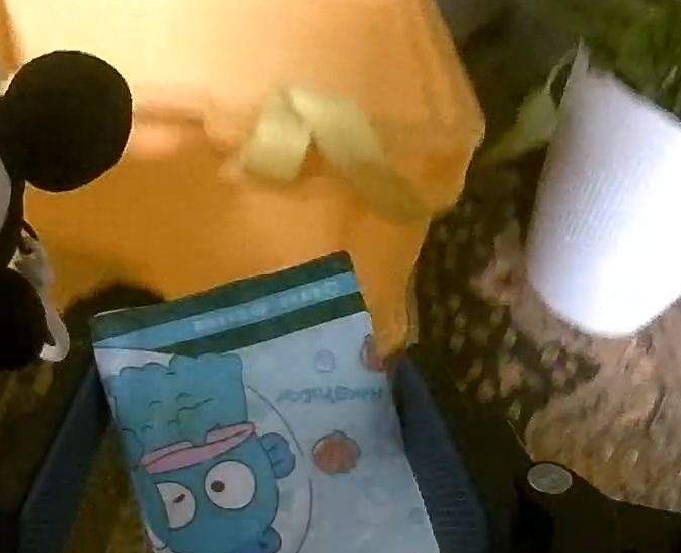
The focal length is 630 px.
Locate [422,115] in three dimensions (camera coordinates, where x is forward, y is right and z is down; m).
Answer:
(0.272, 0.037, -0.071)

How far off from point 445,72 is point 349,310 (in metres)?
0.184

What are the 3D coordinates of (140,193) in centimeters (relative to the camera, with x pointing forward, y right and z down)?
(25.7, -8.5, -3.5)

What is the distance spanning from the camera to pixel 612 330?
1.228ft

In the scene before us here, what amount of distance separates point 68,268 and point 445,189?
0.189 meters

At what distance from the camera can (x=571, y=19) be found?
27.8 centimetres

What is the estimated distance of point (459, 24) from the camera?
393 mm

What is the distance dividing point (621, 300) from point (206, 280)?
0.242 meters

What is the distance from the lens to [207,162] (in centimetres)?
23.5

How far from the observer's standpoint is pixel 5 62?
35.7 centimetres

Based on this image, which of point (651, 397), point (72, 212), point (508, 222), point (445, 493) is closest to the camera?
point (445, 493)

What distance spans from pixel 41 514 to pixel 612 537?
0.249ft

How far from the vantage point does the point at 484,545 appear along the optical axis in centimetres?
7.7

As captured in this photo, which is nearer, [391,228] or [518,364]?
[391,228]

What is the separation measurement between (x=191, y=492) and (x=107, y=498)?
17.5 centimetres

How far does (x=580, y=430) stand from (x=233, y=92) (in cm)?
30.2

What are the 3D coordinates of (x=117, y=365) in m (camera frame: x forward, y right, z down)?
(0.107, -0.040, 0.017)

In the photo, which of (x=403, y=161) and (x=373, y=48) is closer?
(x=403, y=161)

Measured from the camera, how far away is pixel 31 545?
2.78 inches

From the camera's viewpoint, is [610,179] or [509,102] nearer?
[610,179]

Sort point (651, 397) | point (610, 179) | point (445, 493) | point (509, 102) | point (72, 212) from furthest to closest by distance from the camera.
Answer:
1. point (509, 102)
2. point (651, 397)
3. point (610, 179)
4. point (72, 212)
5. point (445, 493)

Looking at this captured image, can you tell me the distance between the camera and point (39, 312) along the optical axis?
15.7 centimetres

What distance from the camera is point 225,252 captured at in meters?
0.286
